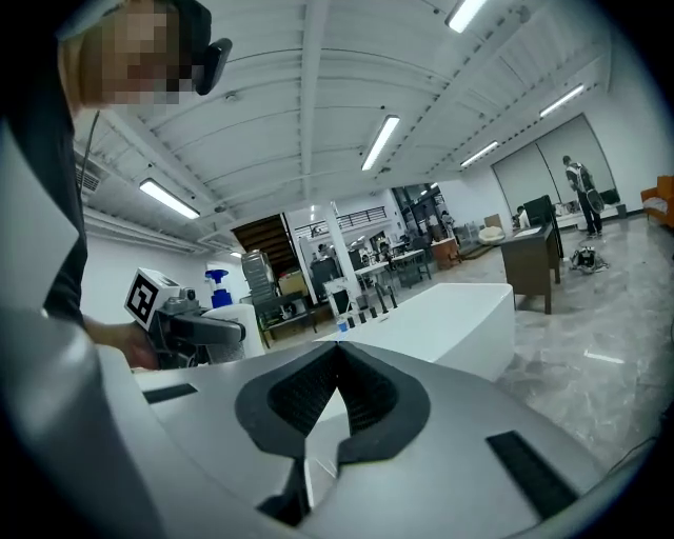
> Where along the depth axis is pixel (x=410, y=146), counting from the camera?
About 2477 millimeters.
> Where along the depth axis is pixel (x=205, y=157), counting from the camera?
About 1509 millimeters.
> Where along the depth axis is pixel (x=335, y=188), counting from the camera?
About 3701 millimeters.
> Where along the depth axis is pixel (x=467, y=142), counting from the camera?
About 2714 millimeters.
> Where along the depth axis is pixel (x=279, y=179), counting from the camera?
About 2756 millimeters.
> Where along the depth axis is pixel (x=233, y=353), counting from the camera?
About 170 millimeters.
